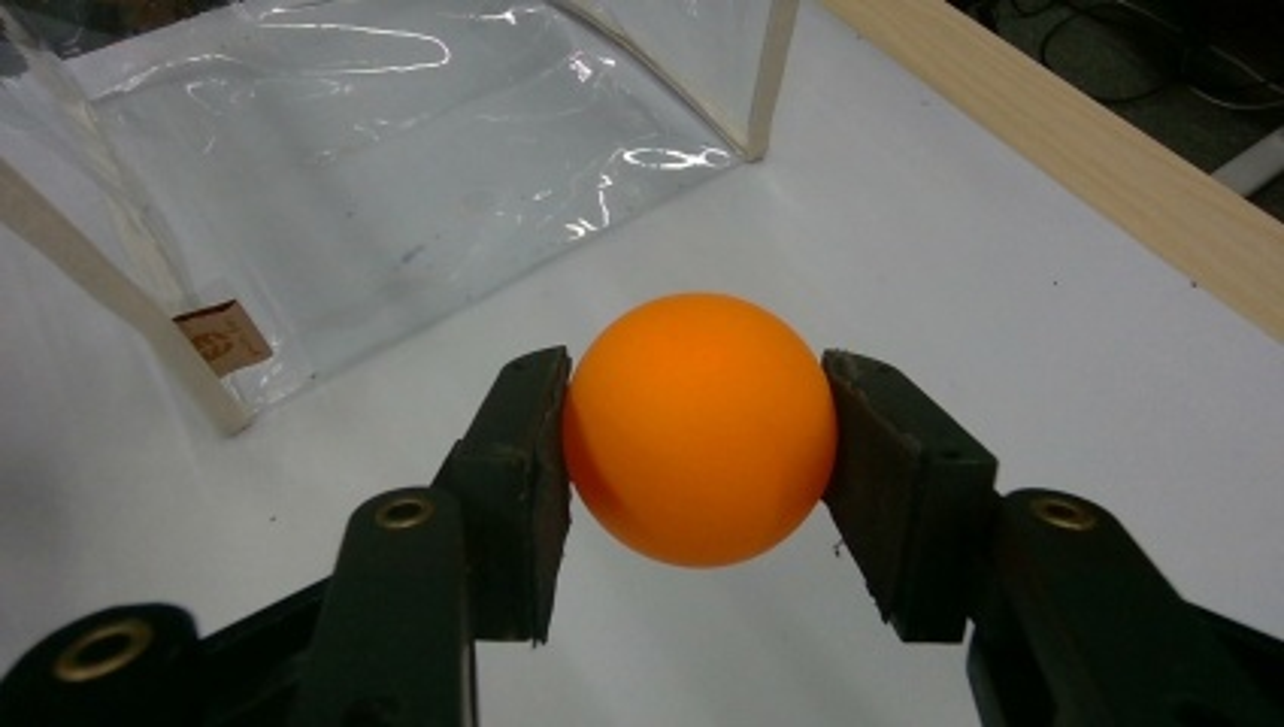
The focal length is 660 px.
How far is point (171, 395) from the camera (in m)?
0.24
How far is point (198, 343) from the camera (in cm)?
19.8
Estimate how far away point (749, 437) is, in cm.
7.8
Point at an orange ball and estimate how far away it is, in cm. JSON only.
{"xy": [698, 416], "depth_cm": 7.8}
